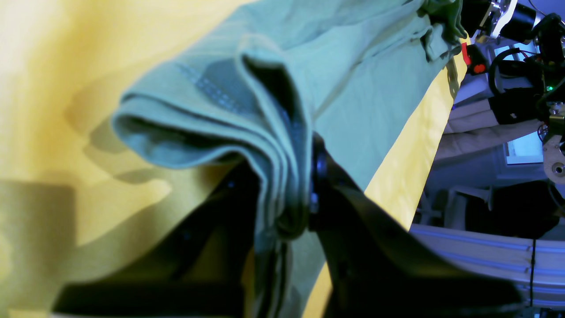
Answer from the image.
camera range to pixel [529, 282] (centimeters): 27
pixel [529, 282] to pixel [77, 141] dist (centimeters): 43
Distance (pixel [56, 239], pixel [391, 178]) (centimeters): 27
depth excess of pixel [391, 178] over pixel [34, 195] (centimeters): 18
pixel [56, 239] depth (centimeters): 9
